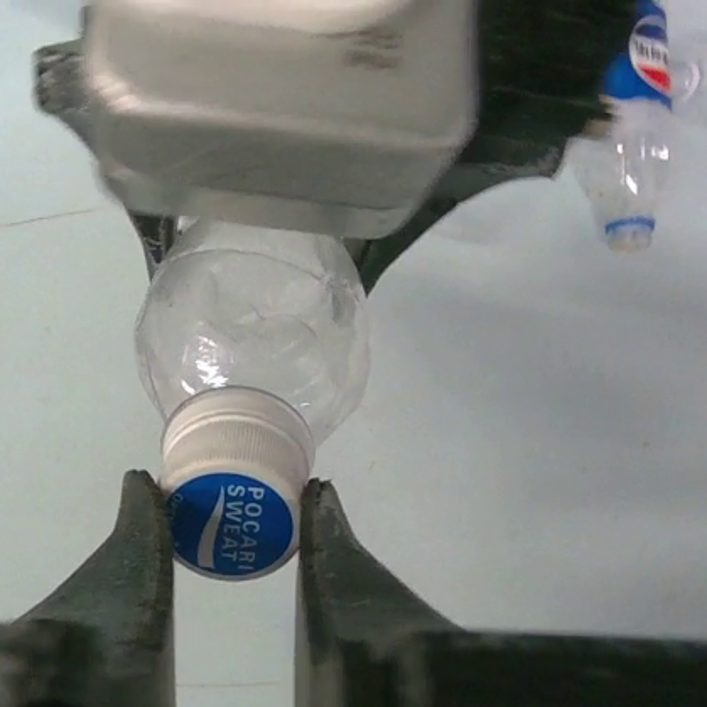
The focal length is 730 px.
Compute the norm of the vector from the blue-capped PEPSI bottle located at <620, 159> to the white bottle cap located at <237, 447>.
(1) 706 mm (2) 480 mm
-> 2
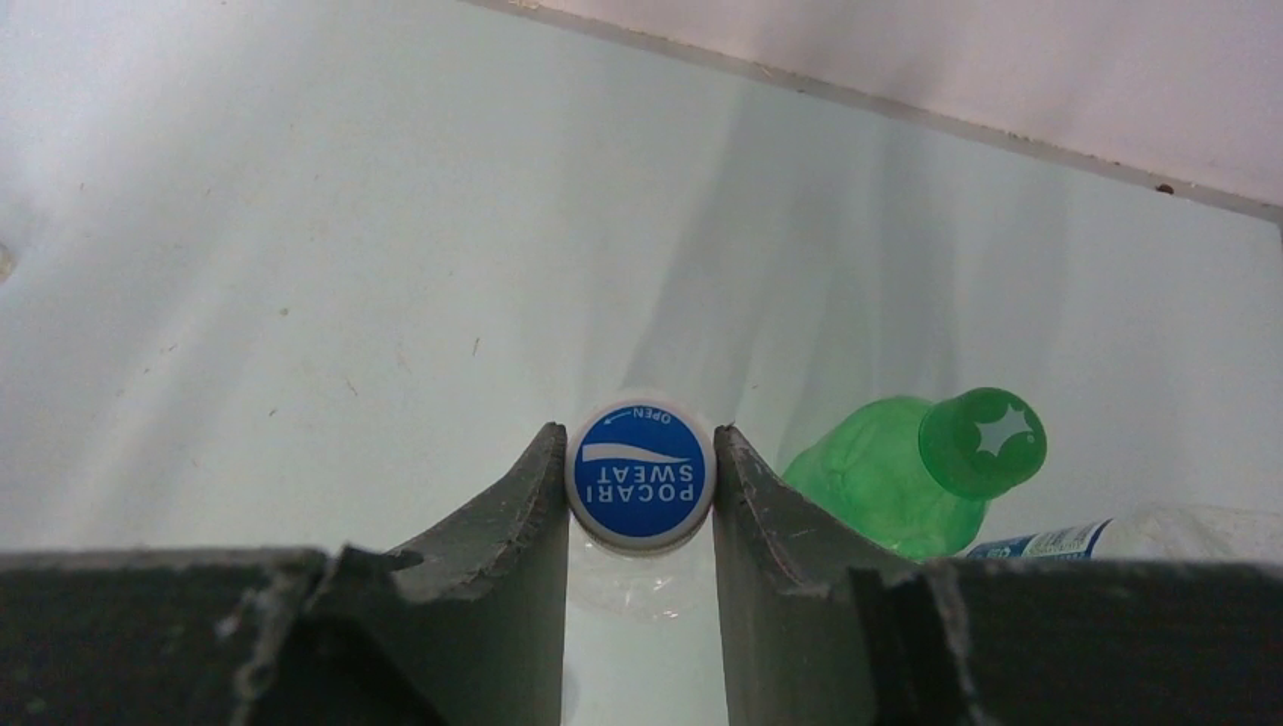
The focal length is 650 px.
Compute the norm of the vector from the blue cap located at <639, 457> to the bottle located at <907, 469>.
(1) 14 mm (2) 126 mm (3) 61 mm (4) 29 mm
-> 2
